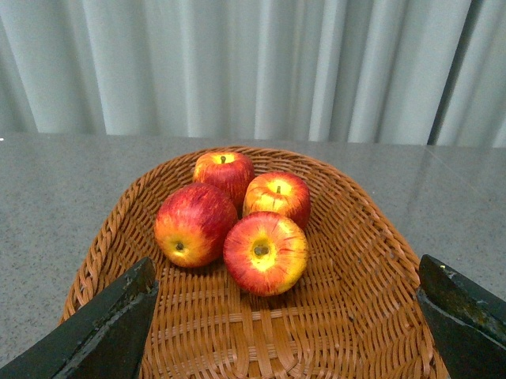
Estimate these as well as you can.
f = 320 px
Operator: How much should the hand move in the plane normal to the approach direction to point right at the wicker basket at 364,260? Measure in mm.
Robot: Right 87 millimetres, then down 115 millimetres.
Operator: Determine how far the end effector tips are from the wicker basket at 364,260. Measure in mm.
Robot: 193 millimetres.
